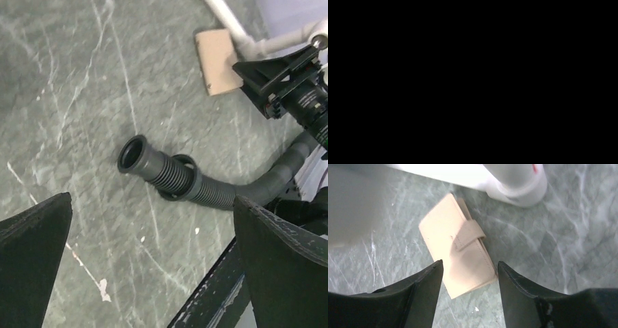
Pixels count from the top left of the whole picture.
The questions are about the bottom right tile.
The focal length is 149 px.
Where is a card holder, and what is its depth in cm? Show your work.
Position in the image: (444, 232)
Opposite edges: (438, 203), (477, 287)
Apparent size = √((477 - 438)² + (287 - 203)²) = 93 px
Actual size ≈ 10.9 cm
Distance from the camera = focal length · actual size / apparent size = 149 · 10.9 / 93 = 17.5 cm
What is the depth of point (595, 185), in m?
0.120
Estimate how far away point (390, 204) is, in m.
0.258
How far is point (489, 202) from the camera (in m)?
0.167
